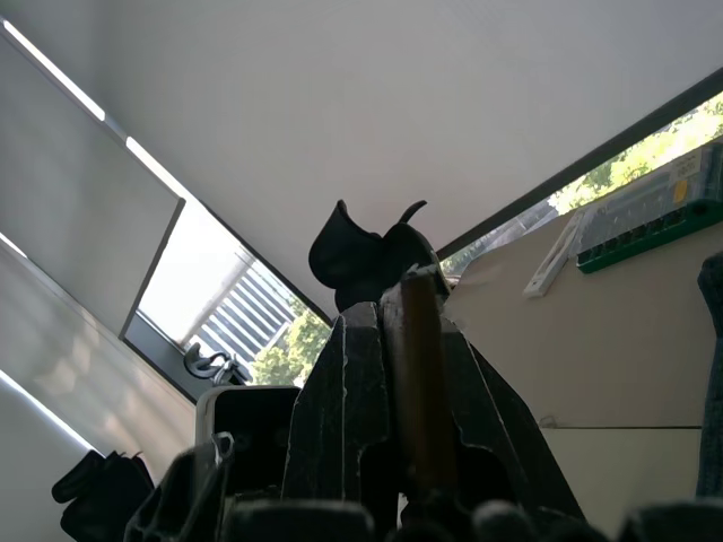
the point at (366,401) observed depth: 6.3 centimeters.
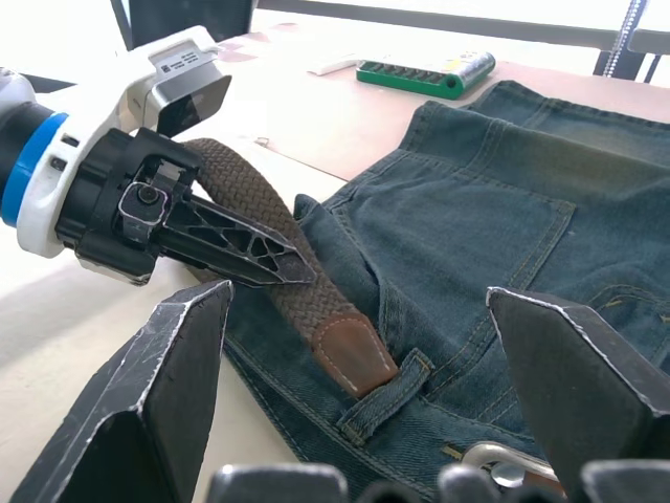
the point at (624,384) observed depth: 6.1 centimeters.
